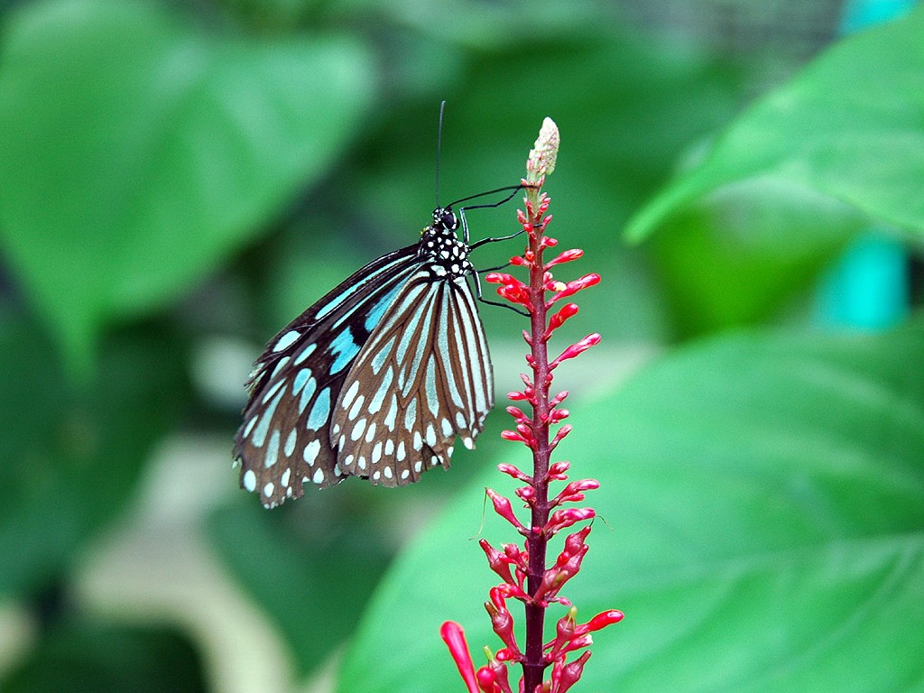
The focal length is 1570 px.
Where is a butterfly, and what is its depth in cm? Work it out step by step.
Pixel: (374, 374)
Edges: (260, 496), (517, 186)
Size in the image = sqrt((517 - 260)^2 + (496 - 186)^2) = 403 px
Physical size ≈ 6.3 cm
Depth = focal length * physical size / size in the image = 1570 * 6.3 / 403 = 24.5 cm
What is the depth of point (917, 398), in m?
0.353
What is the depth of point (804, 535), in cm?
31.8
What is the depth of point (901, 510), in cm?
32.6
